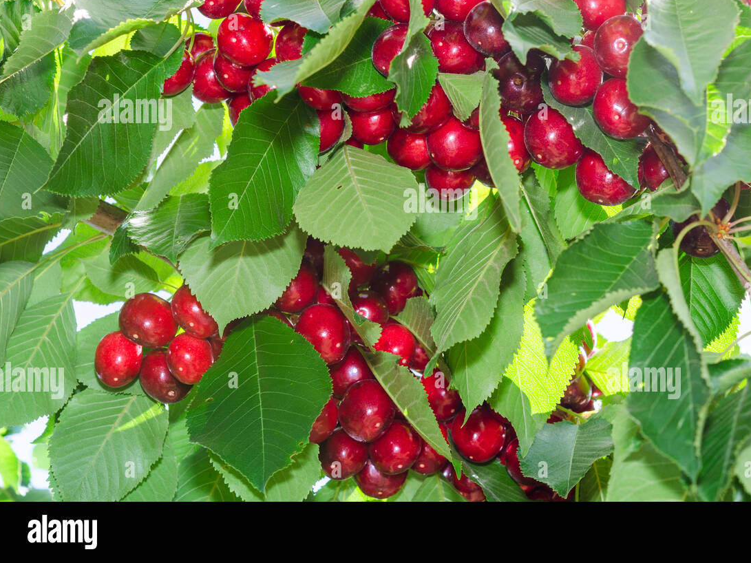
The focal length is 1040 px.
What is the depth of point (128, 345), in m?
0.446
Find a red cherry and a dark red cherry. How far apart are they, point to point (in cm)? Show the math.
Red cherry: at (601, 182), depth: about 39.5 cm
Dark red cherry: at (365, 411), depth: about 42.8 cm
Difference in the image plane: about 13.0 cm
Depth difference = 42.8 - 39.5 = 3.3 cm
Total distance = sqrt(difference in the image plane^2 + depth difference^2) = sqrt(13.0^2 + 3.3^2) = 13.4 cm
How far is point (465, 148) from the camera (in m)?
0.392
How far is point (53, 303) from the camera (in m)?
0.476
